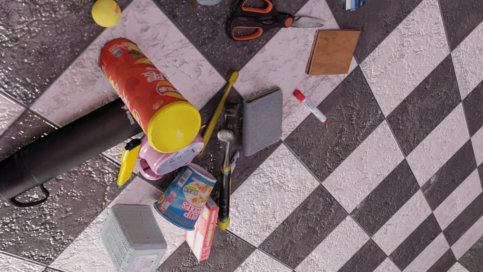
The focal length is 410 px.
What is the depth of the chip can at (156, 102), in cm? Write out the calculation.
Edges: (101, 48), (190, 142)
Real size across the line of sight ≈ 18.2 cm
Size in the image = √((190 − 101)² + (142 − 48)²) = 129 px
Depth = focal length × real size ÷ size in the image = 410 × 18.2 ÷ 129 = 57.8 cm
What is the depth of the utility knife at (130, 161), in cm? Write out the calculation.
Edges: (136, 138), (119, 185)
Real size across the line of sight ≈ 8.8 cm
Size in the image = √((136 − 119)² + (185 − 138)²) = 50 px
Depth = focal length × real size ÷ size in the image = 410 × 8.8 ÷ 50 = 72.2 cm
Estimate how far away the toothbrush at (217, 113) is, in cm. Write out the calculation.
Edges: (235, 70), (199, 155)
Real size across the line of sight ≈ 18.0 cm
Size in the image = √((235 − 199)² + (155 − 70)²) = 92 px
Depth = focal length × real size ÷ size in the image = 410 × 18.0 ÷ 92 = 80.2 cm
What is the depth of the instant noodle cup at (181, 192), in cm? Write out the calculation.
Edges: (208, 171), (169, 222)
Real size across the line of sight ≈ 12.7 cm
Size in the image = √((208 − 169)² + (222 − 171)²) = 64 px
Depth = focal length × real size ÷ size in the image = 410 × 12.7 ÷ 64 = 81.4 cm
